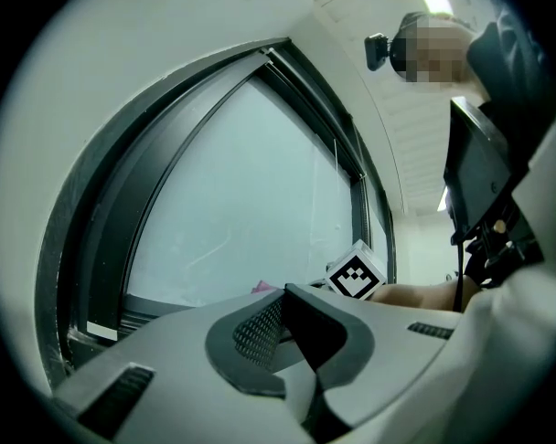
Tell me the distance between the camera and the surface at <301, 262>. Use a full sentence.
Along the camera's viewing axis, the surface at <301, 262> is 38.0 cm out.
Hey, which is nearer the camera, the surface at <334, 218> or the surface at <233, 310>? Use a full sentence.
Between the surface at <334, 218> and the surface at <233, 310>, the one closer to the camera is the surface at <233, 310>.
Which is more close to camera, the surface at <354, 202> or the surface at <233, 327>? Use a full sentence.
Of the surface at <233, 327> and the surface at <354, 202>, the one nearer the lens is the surface at <233, 327>.
How far is the surface at <388, 213> away from the surface at <334, 218>? Use a full sentence.
The actual distance between the surface at <388, 213> and the surface at <334, 218> is close to 225.9 cm.
Checking: how far is the surface at <353, 128> from my camera right now? Use a full sentence.
The distance from the camera to the surface at <353, 128> is 102.3 cm.
distance from camera to the surface at <388, 213>? Use a full sentence.
The surface at <388, 213> sits 203.7 cm from the camera.
Measure the straight-line distance from the surface at <233, 310> to the surface at <233, 327>. Use a full sentence.
Taking depth into account, the surface at <233, 310> and the surface at <233, 327> are 1.7 cm apart.
